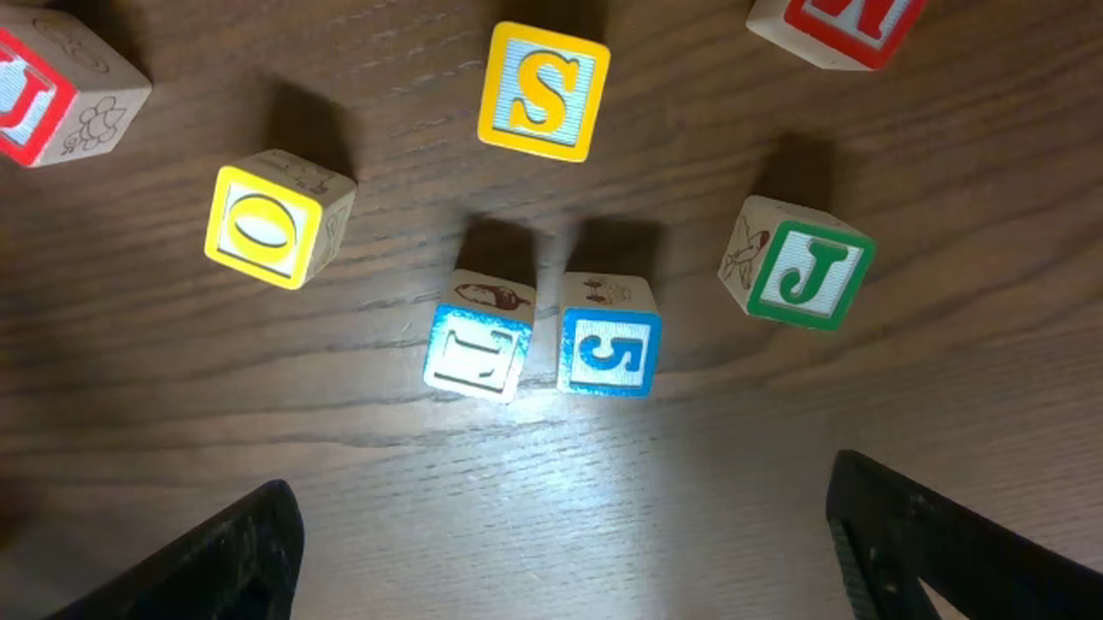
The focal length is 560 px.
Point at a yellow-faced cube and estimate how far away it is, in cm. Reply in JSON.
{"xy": [281, 207], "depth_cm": 15.6}
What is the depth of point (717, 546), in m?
0.246
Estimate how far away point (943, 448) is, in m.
0.222
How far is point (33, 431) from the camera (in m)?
0.227
